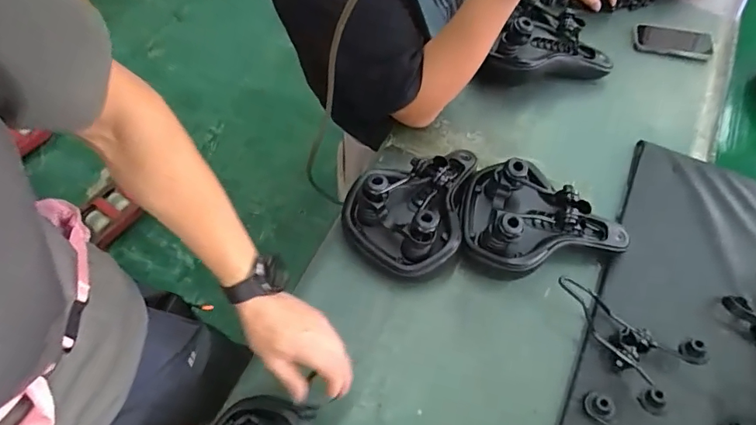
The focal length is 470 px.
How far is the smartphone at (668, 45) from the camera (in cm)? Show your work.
Edge pixels: (632, 36), (713, 48)
Physical size parallel to the image plane: about 17.0 cm
Apparent size = sqrt((713 - 632)^2 + (48 - 36)^2) = 82 px
Depth = focal length * physical size / apparent size = 470 * 17.0 / 82 = 97.4 cm
